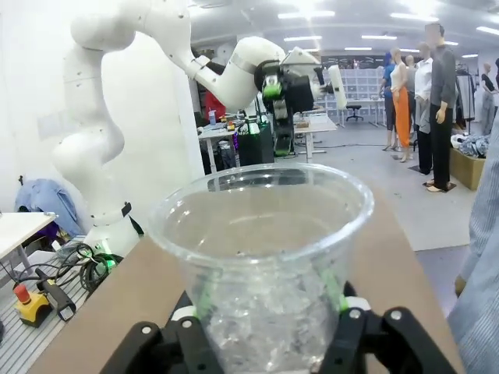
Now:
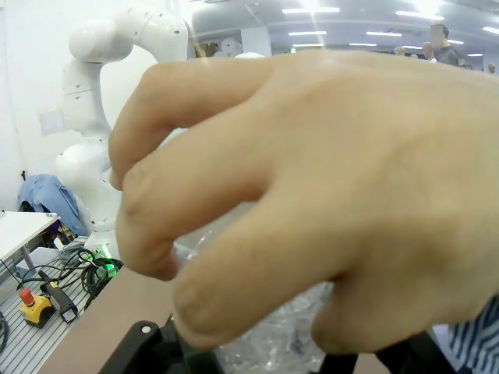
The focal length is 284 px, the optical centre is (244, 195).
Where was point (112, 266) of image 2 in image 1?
[113, 262]
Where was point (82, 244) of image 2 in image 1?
[81, 241]
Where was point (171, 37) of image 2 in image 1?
[175, 22]
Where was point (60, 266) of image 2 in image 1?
[58, 264]
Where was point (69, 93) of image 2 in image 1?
[70, 81]
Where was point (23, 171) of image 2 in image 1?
[21, 176]
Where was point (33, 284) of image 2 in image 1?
[31, 283]
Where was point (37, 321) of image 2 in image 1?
[33, 320]
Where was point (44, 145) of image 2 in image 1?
[41, 149]
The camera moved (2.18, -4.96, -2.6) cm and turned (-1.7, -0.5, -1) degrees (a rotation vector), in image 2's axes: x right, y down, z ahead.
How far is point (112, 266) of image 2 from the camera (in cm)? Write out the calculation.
Match in image 1: (113, 262)
Lens distortion: too large to triangulate
Depth ≈ 74.6 cm
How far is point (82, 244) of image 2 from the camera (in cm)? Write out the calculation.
Match in image 1: (81, 241)
Lens distortion: too large to triangulate
Depth ≈ 94.8 cm
